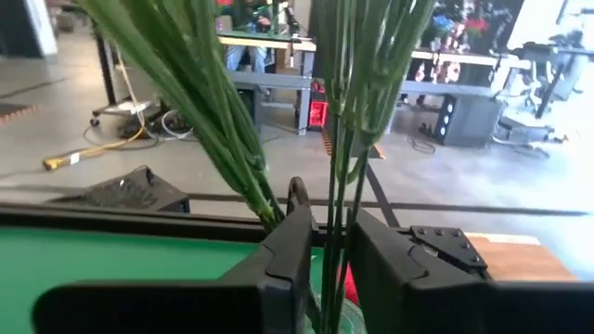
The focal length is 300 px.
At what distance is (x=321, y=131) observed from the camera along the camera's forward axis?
10.335 ft

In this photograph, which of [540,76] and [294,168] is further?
[540,76]

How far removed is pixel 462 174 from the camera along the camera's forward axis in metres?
2.50

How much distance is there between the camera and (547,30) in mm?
3243

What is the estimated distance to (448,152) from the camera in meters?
2.92

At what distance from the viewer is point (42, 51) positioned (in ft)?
13.48

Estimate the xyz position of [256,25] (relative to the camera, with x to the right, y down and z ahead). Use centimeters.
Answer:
(-41.2, -131.7, 273.6)

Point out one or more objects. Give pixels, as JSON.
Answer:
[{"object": "green stems", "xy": [341, 192]}]

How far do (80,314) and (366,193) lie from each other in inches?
83.52

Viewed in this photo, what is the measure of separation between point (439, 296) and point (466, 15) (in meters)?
3.79

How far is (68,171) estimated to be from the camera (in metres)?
2.04

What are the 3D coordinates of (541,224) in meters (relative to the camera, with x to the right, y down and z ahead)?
(1.577, 0.364, 1.940)

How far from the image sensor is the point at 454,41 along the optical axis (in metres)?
3.12

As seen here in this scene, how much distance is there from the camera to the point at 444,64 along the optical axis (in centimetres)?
305.9

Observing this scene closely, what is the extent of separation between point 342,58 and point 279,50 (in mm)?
2987

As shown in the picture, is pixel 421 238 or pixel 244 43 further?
pixel 244 43

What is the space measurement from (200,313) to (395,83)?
0.07m

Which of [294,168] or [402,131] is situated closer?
[294,168]
